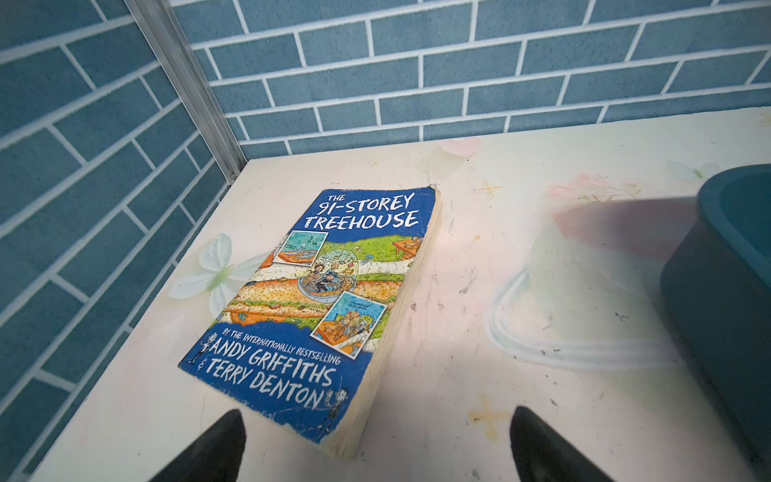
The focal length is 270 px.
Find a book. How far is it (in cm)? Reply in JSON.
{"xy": [293, 350], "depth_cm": 17.3}
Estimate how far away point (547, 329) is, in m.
0.189
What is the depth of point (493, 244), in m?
0.244
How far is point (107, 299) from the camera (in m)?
0.280
